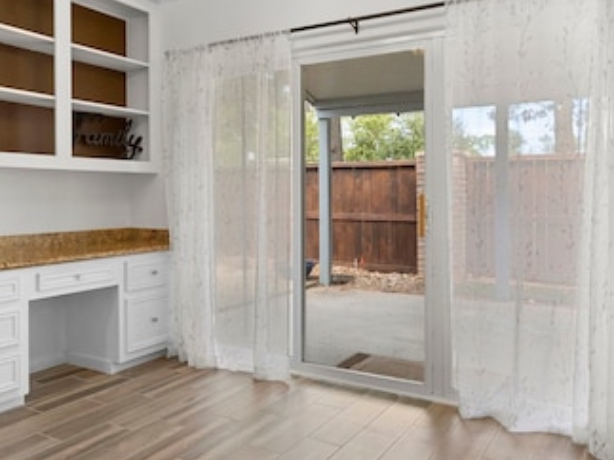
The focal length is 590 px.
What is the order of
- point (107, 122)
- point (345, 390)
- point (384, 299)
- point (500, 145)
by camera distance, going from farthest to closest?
point (384, 299)
point (107, 122)
point (345, 390)
point (500, 145)

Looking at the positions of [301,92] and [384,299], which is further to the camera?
[384,299]

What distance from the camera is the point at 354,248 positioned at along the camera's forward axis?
16.4ft

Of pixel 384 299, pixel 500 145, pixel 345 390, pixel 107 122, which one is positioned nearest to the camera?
pixel 500 145

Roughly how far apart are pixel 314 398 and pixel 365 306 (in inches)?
66.8

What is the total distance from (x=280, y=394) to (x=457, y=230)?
4.69 feet

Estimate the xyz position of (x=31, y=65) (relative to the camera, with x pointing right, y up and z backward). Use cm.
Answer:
(-179, 107, -375)

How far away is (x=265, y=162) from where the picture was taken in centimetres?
385

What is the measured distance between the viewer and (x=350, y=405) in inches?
133

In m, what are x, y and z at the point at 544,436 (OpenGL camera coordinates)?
(1.17, -1.02, -2.98)

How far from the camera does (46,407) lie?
10.8 feet

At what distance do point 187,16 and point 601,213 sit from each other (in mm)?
3070

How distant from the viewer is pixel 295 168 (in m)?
3.92

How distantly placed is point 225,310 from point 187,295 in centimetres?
32

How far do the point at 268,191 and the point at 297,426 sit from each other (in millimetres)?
1506

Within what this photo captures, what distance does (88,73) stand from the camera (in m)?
4.19

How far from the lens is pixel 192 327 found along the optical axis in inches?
161

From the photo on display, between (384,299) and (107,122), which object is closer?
(107,122)

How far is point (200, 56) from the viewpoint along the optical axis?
4063mm

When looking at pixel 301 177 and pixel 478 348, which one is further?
pixel 301 177

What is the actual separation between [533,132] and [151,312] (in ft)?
8.94

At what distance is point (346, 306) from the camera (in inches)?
198

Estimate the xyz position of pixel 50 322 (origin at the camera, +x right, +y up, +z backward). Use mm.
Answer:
(-1788, -641, -4055)
